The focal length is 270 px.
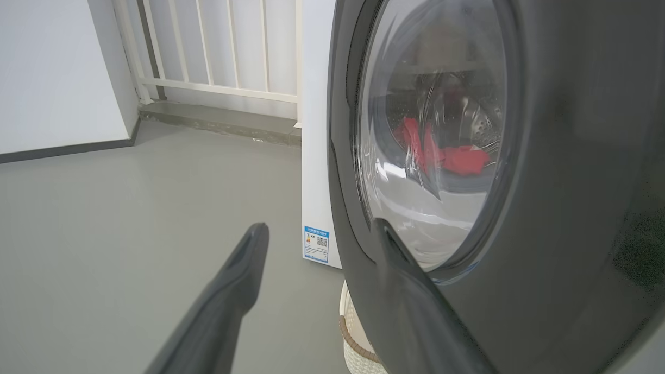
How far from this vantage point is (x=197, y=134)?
143.0 centimetres

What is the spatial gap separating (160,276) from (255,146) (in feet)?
2.63

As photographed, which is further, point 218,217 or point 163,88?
point 163,88

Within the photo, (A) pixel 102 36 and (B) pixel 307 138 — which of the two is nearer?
(B) pixel 307 138

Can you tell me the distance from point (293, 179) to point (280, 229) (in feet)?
1.00

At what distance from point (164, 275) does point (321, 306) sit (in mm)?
388

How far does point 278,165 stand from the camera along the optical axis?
1.17 metres

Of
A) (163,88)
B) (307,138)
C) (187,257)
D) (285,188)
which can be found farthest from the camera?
(163,88)

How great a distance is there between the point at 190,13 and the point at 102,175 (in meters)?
0.84

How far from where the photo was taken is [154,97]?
1.58 meters

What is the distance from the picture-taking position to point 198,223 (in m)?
0.81

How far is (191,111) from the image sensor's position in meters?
1.50

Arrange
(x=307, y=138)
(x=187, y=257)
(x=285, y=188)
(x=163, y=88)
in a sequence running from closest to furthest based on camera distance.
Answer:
(x=307, y=138), (x=187, y=257), (x=285, y=188), (x=163, y=88)

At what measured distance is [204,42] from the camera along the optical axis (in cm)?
127.4

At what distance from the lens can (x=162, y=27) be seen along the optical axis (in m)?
1.28

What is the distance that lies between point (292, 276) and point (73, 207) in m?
0.79

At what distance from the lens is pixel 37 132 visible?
1.13 metres

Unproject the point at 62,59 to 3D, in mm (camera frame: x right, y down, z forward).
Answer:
(-1162, -547, 1049)

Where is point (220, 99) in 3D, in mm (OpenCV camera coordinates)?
(-645, -505, 1511)

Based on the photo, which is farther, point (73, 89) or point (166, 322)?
point (73, 89)

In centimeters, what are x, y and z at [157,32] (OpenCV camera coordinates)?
(-90.3, -79.6, 130.4)

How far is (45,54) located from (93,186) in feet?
2.14

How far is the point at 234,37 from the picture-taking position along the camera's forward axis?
4.055ft
